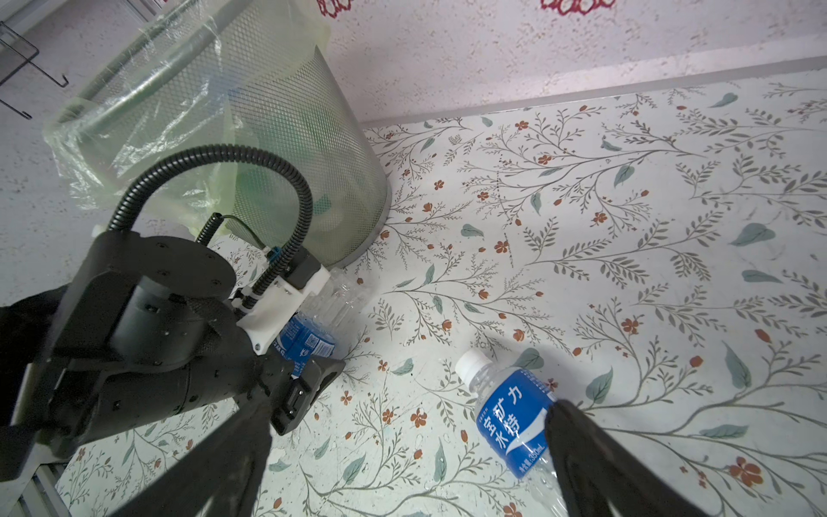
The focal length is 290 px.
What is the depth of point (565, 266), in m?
0.31
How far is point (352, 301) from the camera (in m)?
0.40
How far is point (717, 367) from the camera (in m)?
0.23
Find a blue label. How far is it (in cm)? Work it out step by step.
Position in the image: (512, 415)
Edges: (493, 448), (549, 392)
Size in pixels = sqrt((549 - 493)**2 + (448 - 392)**2) = 79 px
Physical size ~ 5.9 cm
Distance = focal length * physical size / size in pixels = 290 * 5.9 / 79 = 21.7 cm
